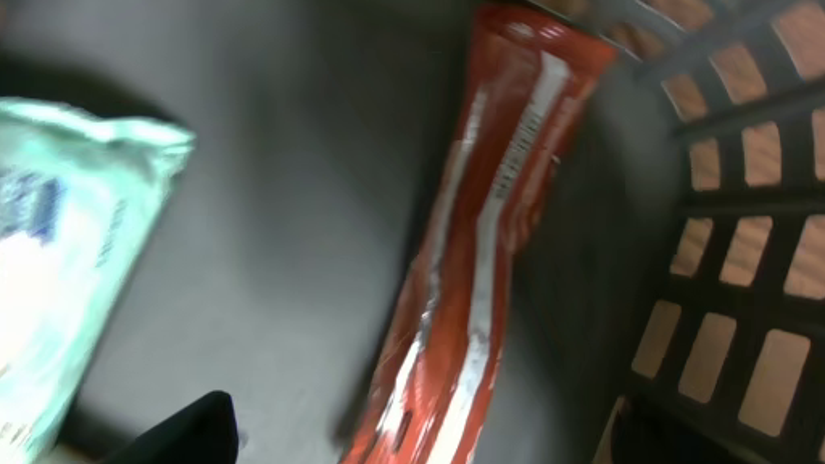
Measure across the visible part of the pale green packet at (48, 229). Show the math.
Physical size ≈ 10.5 cm
Edge pixels: (48, 103), (48, 445)
Size in the image = 445 - 103 = 342 px
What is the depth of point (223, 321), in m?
0.181
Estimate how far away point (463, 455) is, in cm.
17.2
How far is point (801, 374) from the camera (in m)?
0.127
